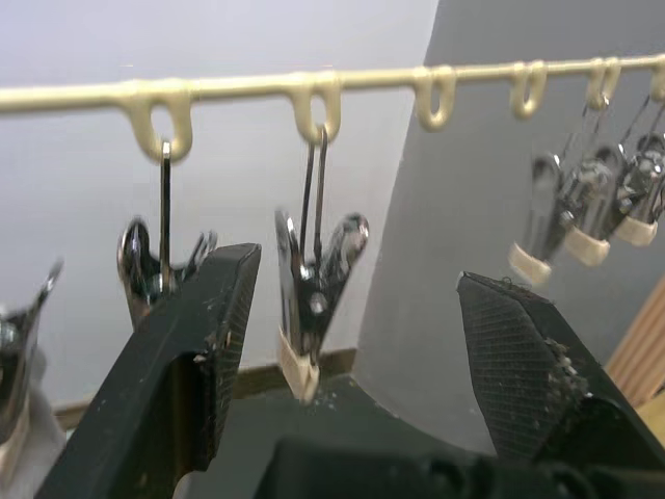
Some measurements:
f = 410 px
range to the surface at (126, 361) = 6 centimetres
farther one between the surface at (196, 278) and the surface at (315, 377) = the surface at (315, 377)
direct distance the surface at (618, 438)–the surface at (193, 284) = 7 centimetres
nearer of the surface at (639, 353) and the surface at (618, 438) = the surface at (618, 438)
